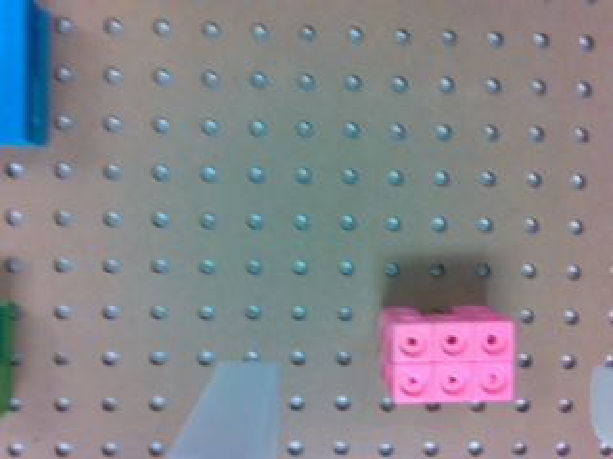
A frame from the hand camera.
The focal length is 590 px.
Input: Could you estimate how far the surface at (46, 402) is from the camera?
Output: 31.9 centimeters
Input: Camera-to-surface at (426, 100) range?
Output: 31.8 centimeters
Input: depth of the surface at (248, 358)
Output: 32.3 centimeters
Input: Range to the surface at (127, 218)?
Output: 31.5 centimeters
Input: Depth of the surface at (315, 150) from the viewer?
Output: 31.7 centimeters
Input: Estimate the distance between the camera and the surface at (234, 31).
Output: 31.1 centimeters
